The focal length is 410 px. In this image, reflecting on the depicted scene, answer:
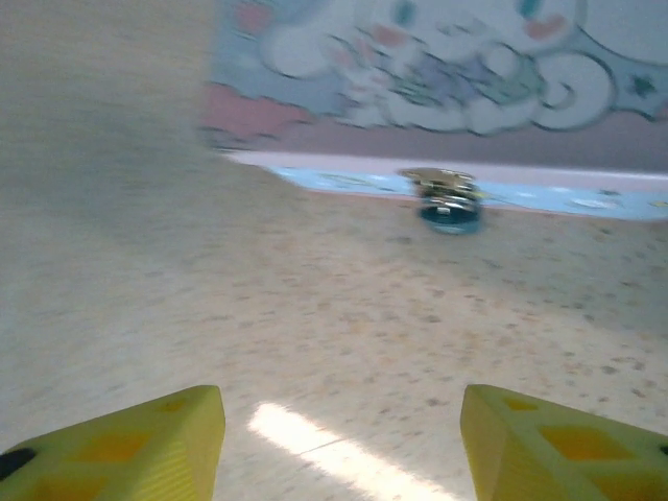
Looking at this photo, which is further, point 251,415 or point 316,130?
point 251,415

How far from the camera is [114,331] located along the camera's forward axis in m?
0.257

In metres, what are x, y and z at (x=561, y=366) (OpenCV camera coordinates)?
(0.092, 0.046, 0.165)

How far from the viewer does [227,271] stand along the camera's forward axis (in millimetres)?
229

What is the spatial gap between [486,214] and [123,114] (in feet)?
0.786

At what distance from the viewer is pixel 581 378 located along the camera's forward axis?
0.162 metres

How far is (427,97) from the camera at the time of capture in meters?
0.118

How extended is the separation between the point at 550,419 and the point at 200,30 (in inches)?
10.83

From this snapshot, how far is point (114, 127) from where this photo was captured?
0.273m

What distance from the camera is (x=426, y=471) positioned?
18.1cm

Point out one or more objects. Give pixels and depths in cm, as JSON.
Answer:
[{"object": "tin", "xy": [439, 63], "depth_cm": 11.8}, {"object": "worktop", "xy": [208, 313], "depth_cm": 23.1}, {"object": "padlock", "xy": [448, 205], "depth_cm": 15.4}]

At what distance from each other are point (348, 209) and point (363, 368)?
0.257 feet

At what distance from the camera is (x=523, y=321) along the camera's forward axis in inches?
6.76

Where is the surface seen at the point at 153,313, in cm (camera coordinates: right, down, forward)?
(-11.0, 3.6, 24.6)

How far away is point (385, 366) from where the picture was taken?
0.629 feet

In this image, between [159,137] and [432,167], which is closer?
[432,167]

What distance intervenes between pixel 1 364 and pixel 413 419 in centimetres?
30.1
